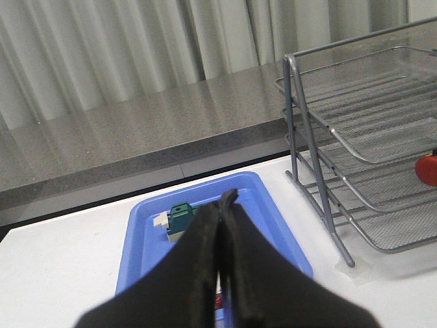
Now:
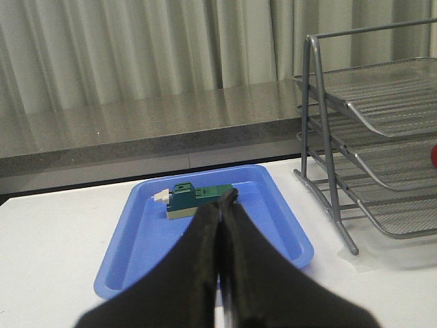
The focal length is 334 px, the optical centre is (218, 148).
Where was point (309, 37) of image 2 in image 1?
[287, 56]
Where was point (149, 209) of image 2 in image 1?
[150, 231]
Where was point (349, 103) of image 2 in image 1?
[332, 128]
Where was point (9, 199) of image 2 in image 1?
[9, 231]
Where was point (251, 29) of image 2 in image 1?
[227, 16]
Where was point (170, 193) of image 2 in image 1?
[168, 215]
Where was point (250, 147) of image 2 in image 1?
[241, 150]
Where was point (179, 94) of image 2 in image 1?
[162, 91]
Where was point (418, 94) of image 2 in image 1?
[400, 96]
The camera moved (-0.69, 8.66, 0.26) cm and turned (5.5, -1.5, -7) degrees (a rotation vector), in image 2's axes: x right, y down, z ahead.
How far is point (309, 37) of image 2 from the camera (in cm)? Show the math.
Match in image 1: (287, 56)
Lens distortion: small
Without the rotation = (287, 56) rotated by (-5.5, 1.5, 7) degrees = (303, 99)
Shift in y = 99 − 37 = 62 px
Pixels from centre = 99 − 148 = -49 px
Depth = (focal length × move down − pixels from centre × move ahead) ÷ shift = (334 × 8.66 − (-49) × 0.26) ÷ 62 = (2892.44 − (-12.74)) ÷ 62 = 2905.18 ÷ 62 = 46.9 cm
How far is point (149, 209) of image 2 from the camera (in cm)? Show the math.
Match in image 1: (150, 231)
Lens distortion: small
Without the rotation = (150, 231) rotated by (-5.5, 1.5, 7) degrees = (146, 257)
Shift in y = 257 − 209 = 48 px
Pixels from centre = 257 − 148 = 109 px
Depth = (focal length × move down − pixels from centre × move ahead) ÷ shift = (334 × 8.66 − 109 × 0.26) ÷ 48 = (2892.44 − 28.34) ÷ 48 = 2864.1 ÷ 48 = 59.7 cm
